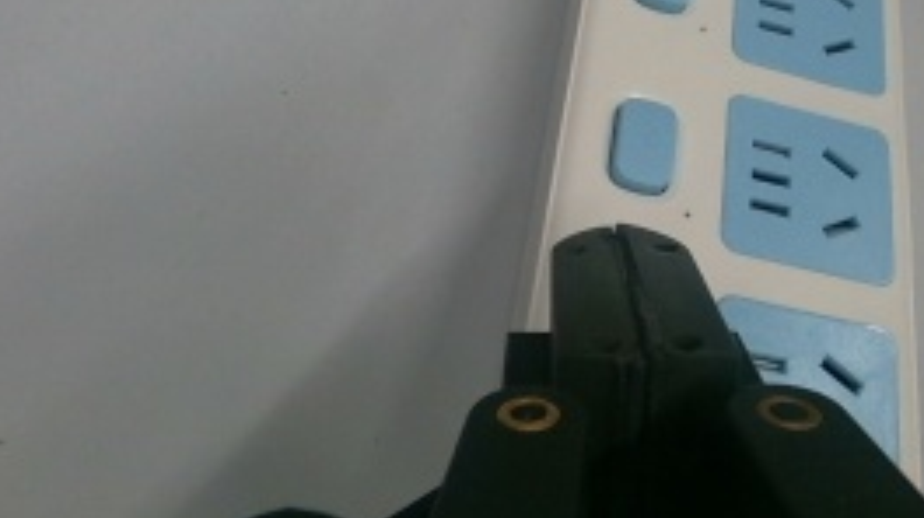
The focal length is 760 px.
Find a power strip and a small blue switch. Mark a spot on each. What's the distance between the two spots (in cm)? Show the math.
Power strip: pixel (726, 138), depth ≈ 14.4 cm
Small blue switch: pixel (642, 145), depth ≈ 13.8 cm
Difference across the image ≈ 1.7 cm
Depth difference = 14.4 - 13.8 = 0.6 cm
Total distance = √(difference across the image² + depth difference²) = √(1.7² + 0.6²) = 1.8 cm
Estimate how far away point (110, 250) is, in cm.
14.2
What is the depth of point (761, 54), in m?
0.152
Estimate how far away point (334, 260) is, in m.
0.150
